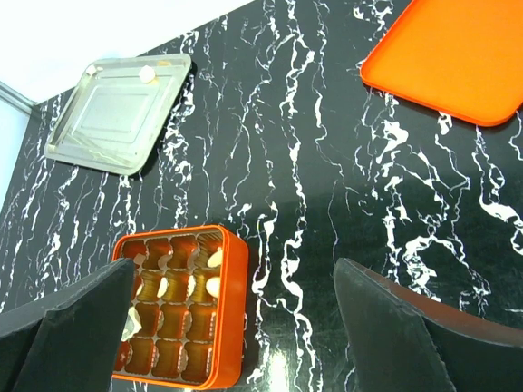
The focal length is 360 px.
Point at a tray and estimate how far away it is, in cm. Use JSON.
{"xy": [111, 112], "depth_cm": 73.4}
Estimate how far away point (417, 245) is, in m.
0.366
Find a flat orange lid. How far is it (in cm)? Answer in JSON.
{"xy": [450, 46], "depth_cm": 42.1}
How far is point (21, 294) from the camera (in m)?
0.669
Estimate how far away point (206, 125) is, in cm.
58.3
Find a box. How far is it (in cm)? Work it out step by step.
Location: (235, 309)
Endpoints: (180, 229), (180, 387)
Span in pixels = 387 - 229 = 158 px
True span ≈ 18.6 cm
Distance from the camera = focal length · true span / span in pixels = 360 · 18.6 / 158 = 42.4 cm
